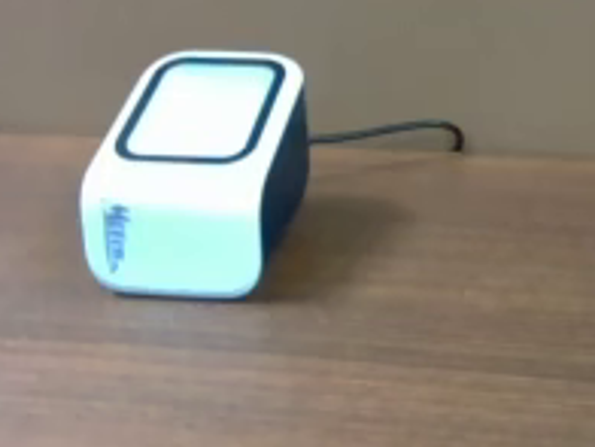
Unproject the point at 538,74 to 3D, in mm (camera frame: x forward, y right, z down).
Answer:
(596, 149, -92)

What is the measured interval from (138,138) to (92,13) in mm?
190

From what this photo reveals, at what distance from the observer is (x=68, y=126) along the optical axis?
730 millimetres

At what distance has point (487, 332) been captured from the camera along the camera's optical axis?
0.452 m

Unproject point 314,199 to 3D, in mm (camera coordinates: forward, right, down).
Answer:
(600, 12, -14)

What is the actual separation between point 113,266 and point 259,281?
0.070 meters

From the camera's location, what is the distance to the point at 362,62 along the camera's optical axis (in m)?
0.633

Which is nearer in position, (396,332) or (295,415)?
(295,415)

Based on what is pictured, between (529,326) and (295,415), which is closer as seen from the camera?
(295,415)

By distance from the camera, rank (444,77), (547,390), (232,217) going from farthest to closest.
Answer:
(444,77), (232,217), (547,390)

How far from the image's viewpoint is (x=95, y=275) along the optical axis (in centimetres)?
54.7

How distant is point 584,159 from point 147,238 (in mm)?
274

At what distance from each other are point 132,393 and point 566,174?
0.286 metres

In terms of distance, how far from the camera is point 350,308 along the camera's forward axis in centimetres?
48.7

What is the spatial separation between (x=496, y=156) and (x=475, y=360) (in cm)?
22.6

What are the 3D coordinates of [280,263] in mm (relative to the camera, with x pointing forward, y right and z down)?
(533, -6, 20)

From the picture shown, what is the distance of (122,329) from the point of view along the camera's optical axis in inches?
19.47

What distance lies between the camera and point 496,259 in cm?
50.8

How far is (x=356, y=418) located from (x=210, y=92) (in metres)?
0.206

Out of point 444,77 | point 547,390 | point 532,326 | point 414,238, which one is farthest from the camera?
point 444,77

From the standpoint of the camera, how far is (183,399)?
0.441 metres

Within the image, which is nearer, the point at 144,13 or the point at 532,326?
the point at 532,326

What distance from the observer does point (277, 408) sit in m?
0.424
